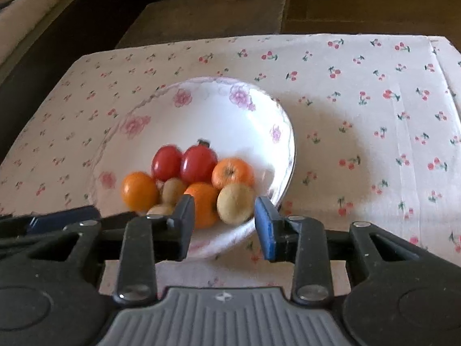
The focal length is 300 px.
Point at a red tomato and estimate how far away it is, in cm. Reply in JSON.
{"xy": [199, 159], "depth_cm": 25.1}
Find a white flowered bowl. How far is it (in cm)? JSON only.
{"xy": [228, 113], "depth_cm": 29.9}
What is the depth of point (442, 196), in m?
0.197
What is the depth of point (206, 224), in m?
0.223
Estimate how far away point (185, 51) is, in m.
0.401
